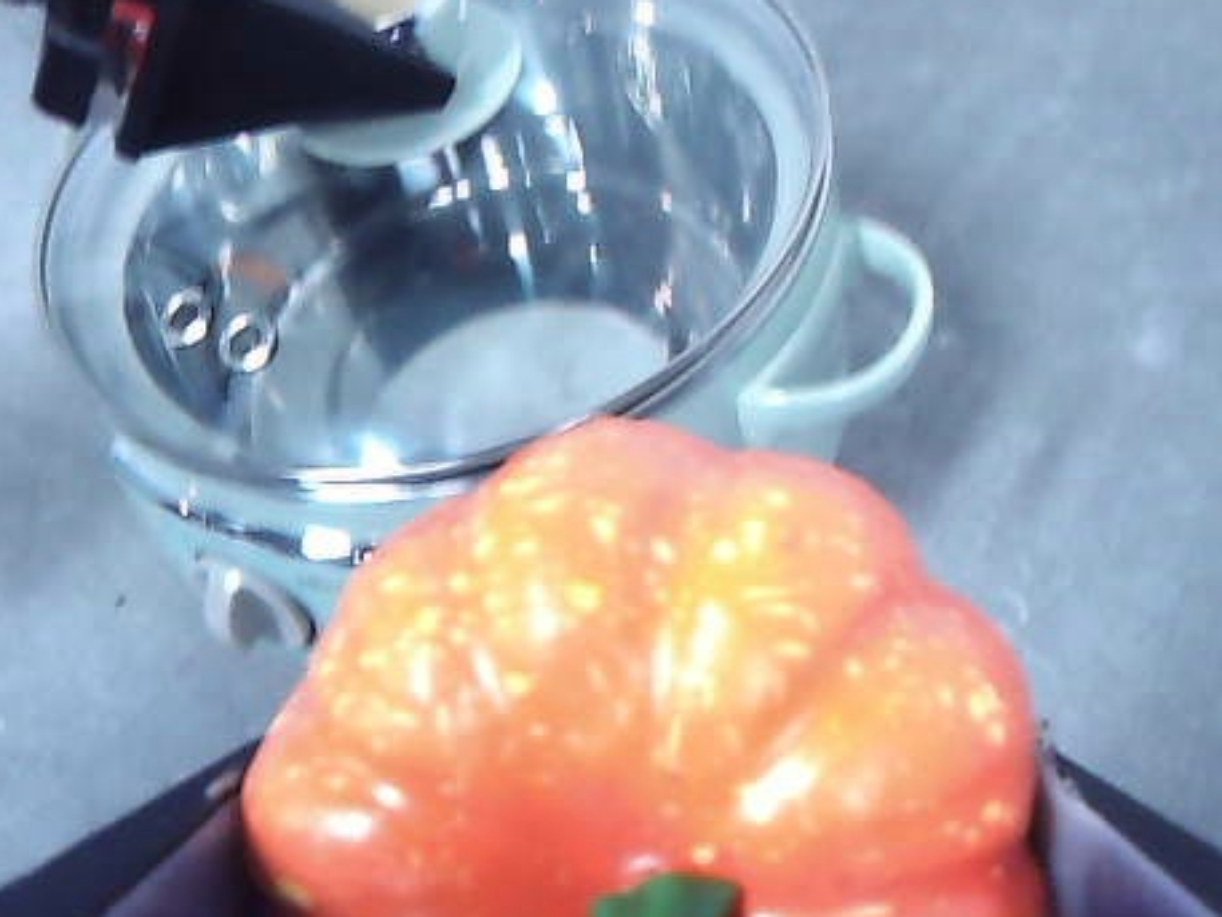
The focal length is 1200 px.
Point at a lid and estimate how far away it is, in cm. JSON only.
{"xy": [356, 330], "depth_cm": 48.1}
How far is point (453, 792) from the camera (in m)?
0.094
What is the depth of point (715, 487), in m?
0.111
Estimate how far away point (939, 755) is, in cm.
9.5
